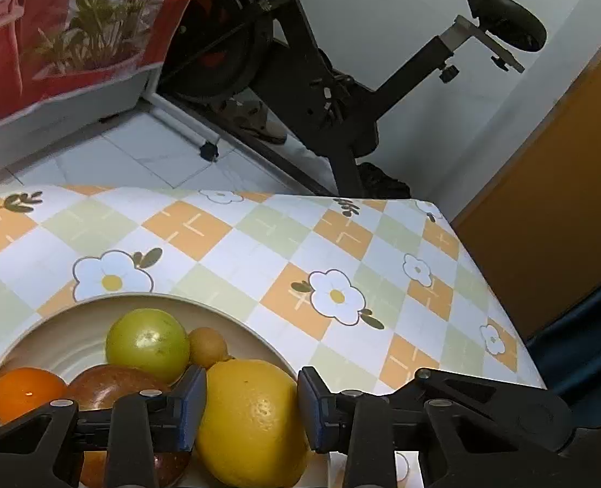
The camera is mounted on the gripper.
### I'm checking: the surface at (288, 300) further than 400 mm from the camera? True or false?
false

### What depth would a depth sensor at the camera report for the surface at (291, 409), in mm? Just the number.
148

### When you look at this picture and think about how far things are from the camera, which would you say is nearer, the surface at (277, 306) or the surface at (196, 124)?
surface at (277, 306)

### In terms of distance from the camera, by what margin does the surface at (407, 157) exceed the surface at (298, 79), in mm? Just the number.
274

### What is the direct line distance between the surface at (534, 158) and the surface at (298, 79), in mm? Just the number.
676

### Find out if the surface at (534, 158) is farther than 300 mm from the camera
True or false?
true

